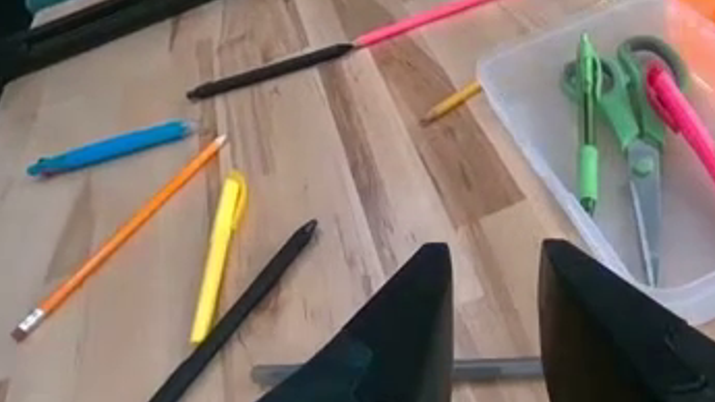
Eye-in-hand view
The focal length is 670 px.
Q1. Which is horizontally closer to the image's right edge, the green pen at (585, 119) or the pink pen at (709, 152)?
A1. The pink pen.

Q2. Would light from a torch held at the green pen at (585, 119) have to travel left or right across the picture to reach the pink pen at (709, 152)?
A2. Right.

